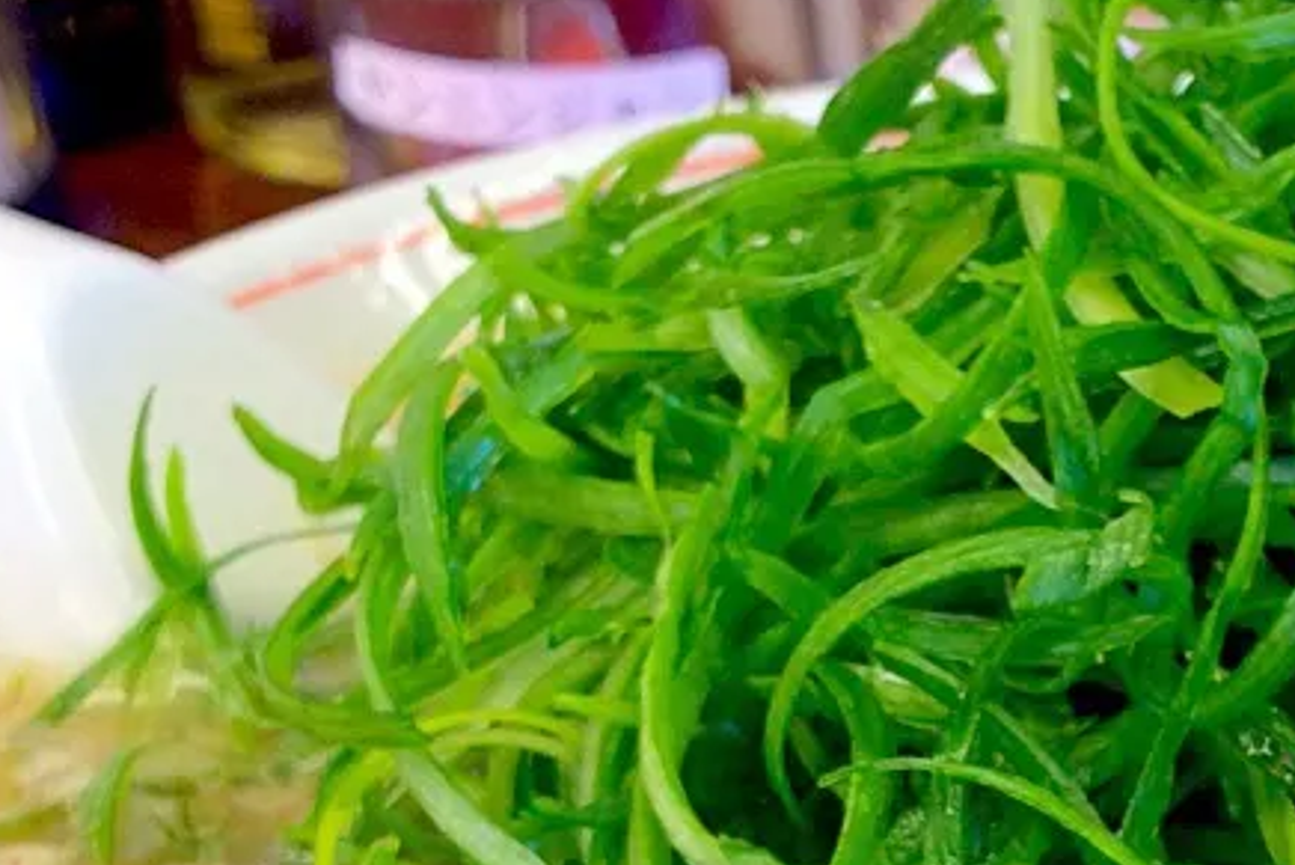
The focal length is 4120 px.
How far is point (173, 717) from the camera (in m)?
0.518
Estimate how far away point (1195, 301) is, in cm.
44.1
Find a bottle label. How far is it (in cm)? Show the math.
Location: (515, 93)
Endpoints: (334, 93), (726, 93)
Span in pixels = 726 - 334 = 392 px
Physical span ≈ 6.2 cm
Distance from the camera = focal length × physical span / span in pixels = 4120 × 6.2 / 392 = 65.2 cm
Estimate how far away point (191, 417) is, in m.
0.524
